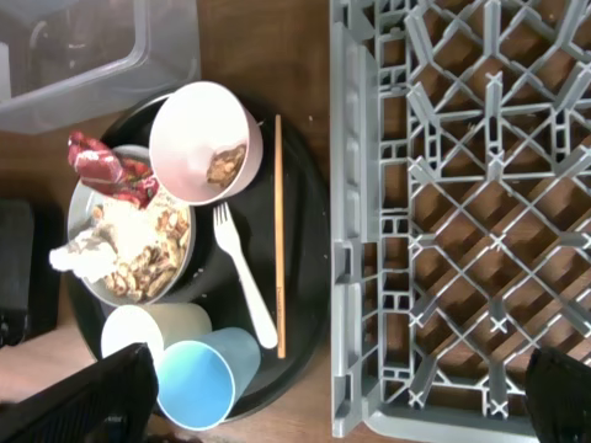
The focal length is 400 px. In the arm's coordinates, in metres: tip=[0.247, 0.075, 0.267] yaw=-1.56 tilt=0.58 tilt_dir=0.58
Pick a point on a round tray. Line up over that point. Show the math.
Round tray: pixel (206, 287)
Spot straight below the gripper: (445, 276)
Offset right in the image ≈ -0.256 m
Offset up in the image ≈ -0.021 m
Image right, in the arm's axes = (cos(yaw), sin(yaw)) = (cos(-1.56), sin(-1.56)) = (0.011, -1.000)
Image up, in the arm's axes = (-sin(yaw), cos(yaw)) = (1.000, 0.011)
Move = offset right × image right + offset up × image up = -0.256 × (0.011, -1.000) + (-0.021) × (1.000, 0.011) = (-0.024, 0.256) m
Target = tip + move = (0.247, 0.075) + (-0.024, 0.256) = (0.223, 0.331) m
Length of the move = √((-0.024)² + 0.256²) = 0.257 m
Already lined up (within 0.02 m)? 0.257 ≥ 0.02, so no
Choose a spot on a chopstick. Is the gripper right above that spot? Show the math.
Chopstick: pixel (277, 155)
Spot straight below the gripper: (445, 276)
Offset right in the image ≈ -0.156 m
Offset up in the image ≈ 0.113 m
Image right, in the arm's axes = (cos(yaw), sin(yaw)) = (cos(-1.56), sin(-1.56)) = (0.011, -1.000)
Image up, in the arm's axes = (-sin(yaw), cos(yaw)) = (1.000, 0.011)
Move = offset right × image right + offset up × image up = -0.156 × (0.011, -1.000) + 0.113 × (1.000, 0.011) = (0.111, 0.157) m
Target = tip + move = (0.247, 0.075) + (0.111, 0.157) = (0.358, 0.232) m
Length of the move = √(0.111² + 0.157²) = 0.192 m
Lined up (within 0.02 m)? 0.192 ≥ 0.02, so no
